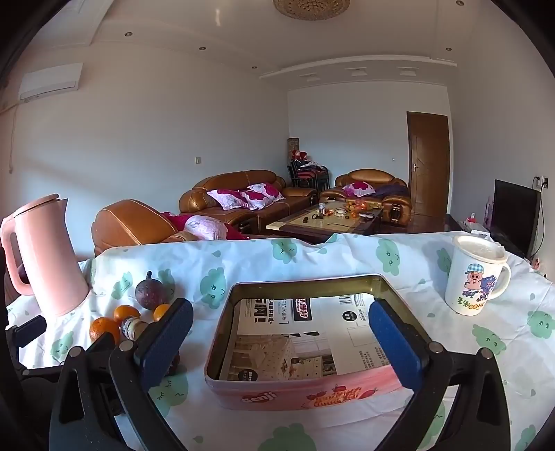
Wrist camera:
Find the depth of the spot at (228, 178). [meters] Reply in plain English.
The spot at (228, 178) sits about 2.90 m away.
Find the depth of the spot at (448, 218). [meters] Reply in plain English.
The spot at (448, 218) sits about 3.25 m away.
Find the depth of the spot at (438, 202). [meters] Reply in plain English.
The spot at (438, 202) sits about 3.40 m away.
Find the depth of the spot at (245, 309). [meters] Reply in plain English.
The spot at (245, 309) sits about 0.27 m away.
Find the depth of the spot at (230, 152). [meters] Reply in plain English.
The spot at (230, 152) sits about 3.13 m away.
